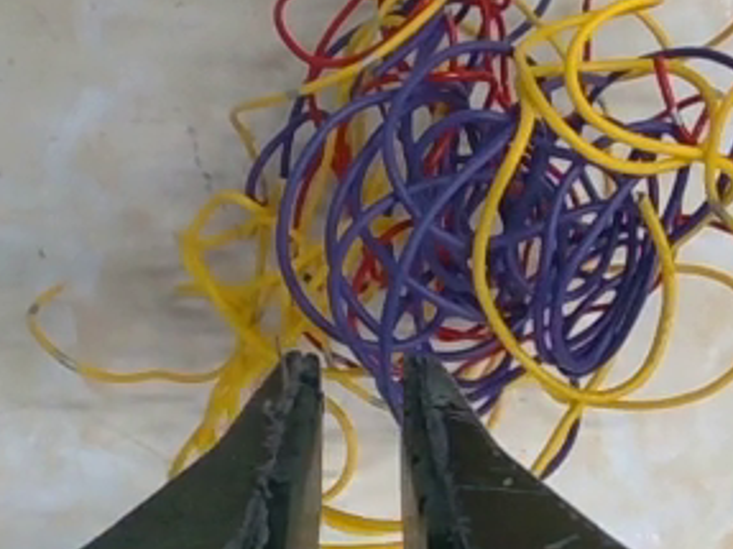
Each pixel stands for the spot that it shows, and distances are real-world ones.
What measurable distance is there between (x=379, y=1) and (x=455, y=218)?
0.168ft

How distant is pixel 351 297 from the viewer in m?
0.183

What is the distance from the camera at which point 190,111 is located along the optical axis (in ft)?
0.746

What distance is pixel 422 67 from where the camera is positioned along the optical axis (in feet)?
0.587

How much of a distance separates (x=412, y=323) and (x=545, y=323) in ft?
0.072

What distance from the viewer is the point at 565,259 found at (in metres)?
0.179

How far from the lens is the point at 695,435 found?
258mm

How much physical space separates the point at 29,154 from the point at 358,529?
0.348 ft

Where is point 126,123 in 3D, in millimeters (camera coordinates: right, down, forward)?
(-49, -31, 225)

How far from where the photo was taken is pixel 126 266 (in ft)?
0.750

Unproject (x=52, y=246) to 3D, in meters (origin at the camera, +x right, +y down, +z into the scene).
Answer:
(-0.064, -0.006, 0.225)

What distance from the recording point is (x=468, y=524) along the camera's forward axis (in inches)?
3.53

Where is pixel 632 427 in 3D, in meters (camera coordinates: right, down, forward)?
(0.061, 0.035, 0.255)

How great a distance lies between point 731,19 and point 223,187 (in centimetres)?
12.0

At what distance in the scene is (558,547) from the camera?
0.278ft

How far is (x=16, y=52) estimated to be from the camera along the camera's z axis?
22.0cm
